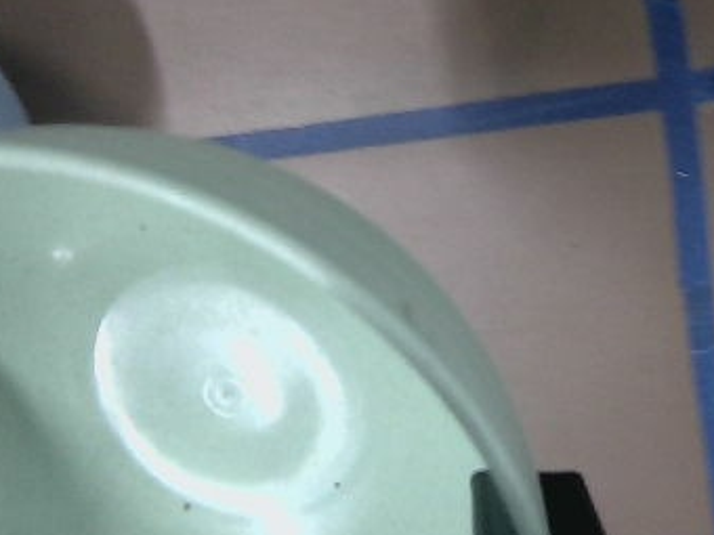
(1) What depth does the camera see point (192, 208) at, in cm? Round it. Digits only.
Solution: 13
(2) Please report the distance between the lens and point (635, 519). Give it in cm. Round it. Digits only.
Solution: 33
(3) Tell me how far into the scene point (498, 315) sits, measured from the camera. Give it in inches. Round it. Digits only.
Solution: 12
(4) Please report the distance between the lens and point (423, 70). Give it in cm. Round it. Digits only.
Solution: 29
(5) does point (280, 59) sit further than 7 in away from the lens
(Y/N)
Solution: Y
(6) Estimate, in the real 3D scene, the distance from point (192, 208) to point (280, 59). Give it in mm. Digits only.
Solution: 177
